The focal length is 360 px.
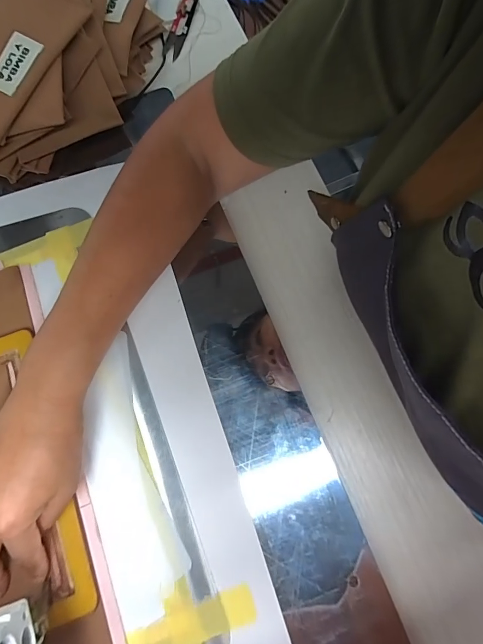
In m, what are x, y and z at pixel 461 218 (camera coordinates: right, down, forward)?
(0.118, -0.060, 0.206)

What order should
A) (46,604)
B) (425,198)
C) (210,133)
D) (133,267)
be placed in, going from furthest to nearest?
1. (46,604)
2. (133,267)
3. (210,133)
4. (425,198)

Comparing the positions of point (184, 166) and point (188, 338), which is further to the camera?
point (188, 338)

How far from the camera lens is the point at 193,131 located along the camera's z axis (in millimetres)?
239

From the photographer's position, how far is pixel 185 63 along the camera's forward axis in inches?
15.09

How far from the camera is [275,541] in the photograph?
0.318m

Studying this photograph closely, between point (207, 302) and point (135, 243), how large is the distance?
442mm

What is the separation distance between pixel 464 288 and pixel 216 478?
23.7 cm

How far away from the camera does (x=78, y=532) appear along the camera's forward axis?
306mm

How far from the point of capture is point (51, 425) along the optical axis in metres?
0.256

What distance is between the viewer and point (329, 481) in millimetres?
332

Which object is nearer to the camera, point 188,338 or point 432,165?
point 432,165

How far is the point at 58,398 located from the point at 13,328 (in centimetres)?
11.0

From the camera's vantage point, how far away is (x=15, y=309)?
0.317 meters

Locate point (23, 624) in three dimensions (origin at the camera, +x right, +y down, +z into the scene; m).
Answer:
(-0.128, 0.171, 0.218)

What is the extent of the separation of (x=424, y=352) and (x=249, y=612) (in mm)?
238

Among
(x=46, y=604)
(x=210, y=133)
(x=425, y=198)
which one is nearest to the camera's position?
(x=425, y=198)

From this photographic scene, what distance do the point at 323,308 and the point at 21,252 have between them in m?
0.300

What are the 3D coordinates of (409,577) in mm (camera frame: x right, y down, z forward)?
(127, 195, 332)

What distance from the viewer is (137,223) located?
0.820ft

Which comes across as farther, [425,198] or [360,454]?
[360,454]

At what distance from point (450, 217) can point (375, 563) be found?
0.880ft

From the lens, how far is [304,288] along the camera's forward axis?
14.01 inches
